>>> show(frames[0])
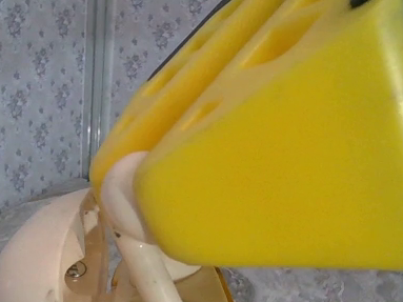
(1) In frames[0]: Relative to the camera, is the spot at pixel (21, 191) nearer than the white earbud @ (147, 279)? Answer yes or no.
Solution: No.
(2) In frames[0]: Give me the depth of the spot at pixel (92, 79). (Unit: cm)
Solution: 82.8 cm.
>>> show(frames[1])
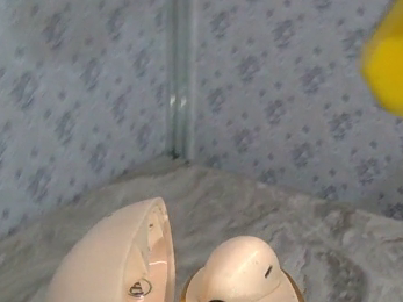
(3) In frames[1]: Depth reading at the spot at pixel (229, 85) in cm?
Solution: 82.5 cm.
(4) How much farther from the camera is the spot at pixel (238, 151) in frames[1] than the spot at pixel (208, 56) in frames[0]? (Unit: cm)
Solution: 77.2 cm.
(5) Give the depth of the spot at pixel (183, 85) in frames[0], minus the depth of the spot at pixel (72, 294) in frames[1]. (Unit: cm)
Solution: 2.3 cm.
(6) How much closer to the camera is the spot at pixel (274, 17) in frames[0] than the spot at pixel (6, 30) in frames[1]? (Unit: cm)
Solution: 49.8 cm.
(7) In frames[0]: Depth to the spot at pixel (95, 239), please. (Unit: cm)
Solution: 8.6 cm.
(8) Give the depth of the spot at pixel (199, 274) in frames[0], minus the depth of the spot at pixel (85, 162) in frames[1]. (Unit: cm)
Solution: -63.9 cm.
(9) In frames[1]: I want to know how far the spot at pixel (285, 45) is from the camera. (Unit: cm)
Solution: 74.9 cm.
